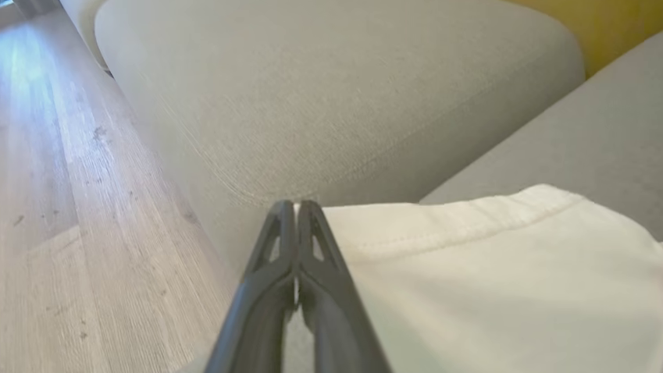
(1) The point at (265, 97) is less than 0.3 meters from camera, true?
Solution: no
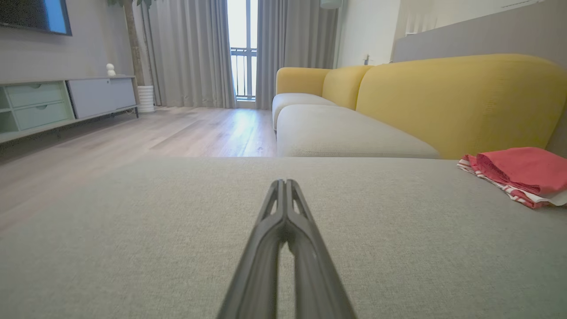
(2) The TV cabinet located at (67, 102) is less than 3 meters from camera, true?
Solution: yes
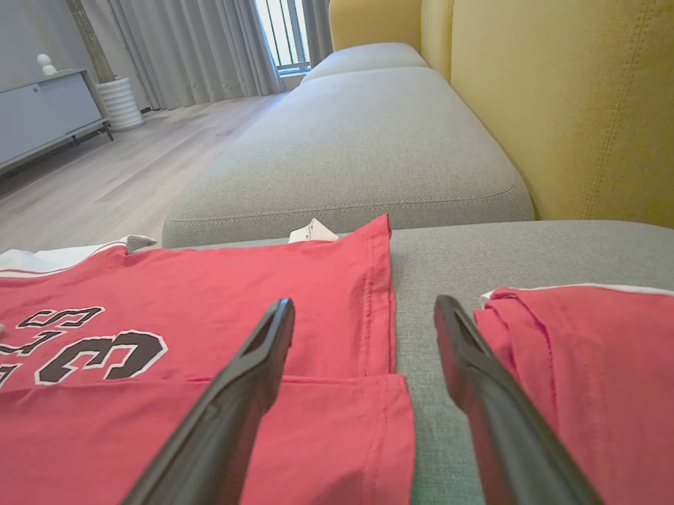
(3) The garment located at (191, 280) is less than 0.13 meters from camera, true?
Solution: no
